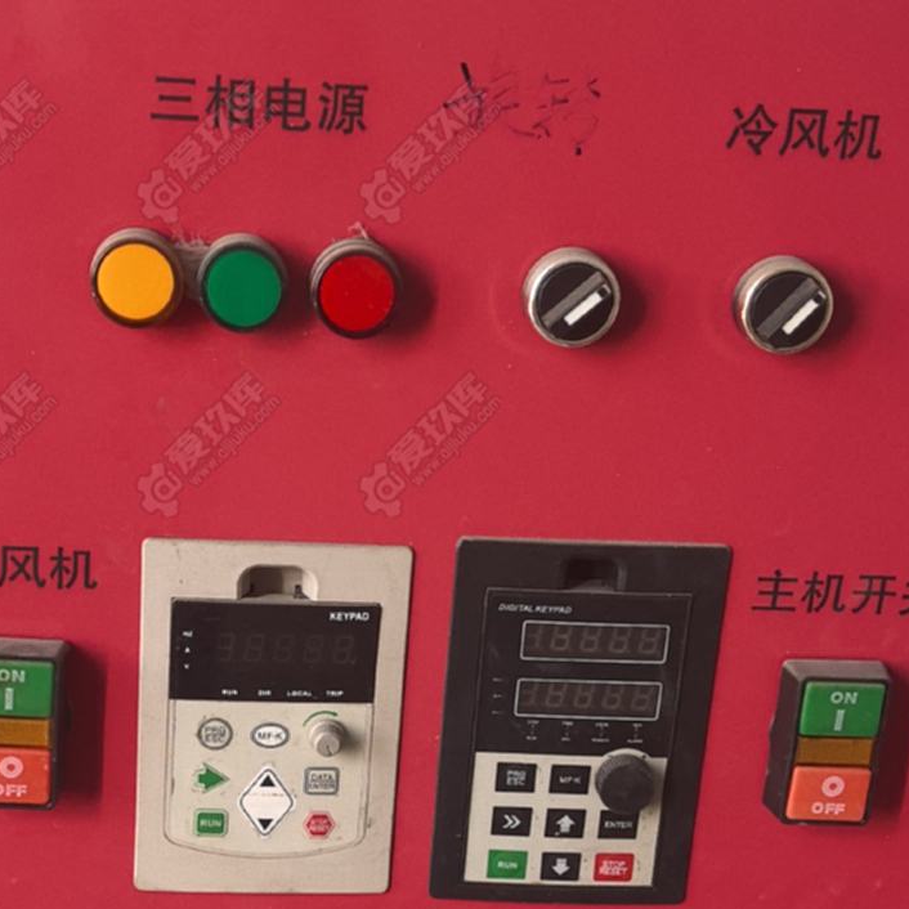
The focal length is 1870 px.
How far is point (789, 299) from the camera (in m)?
0.592
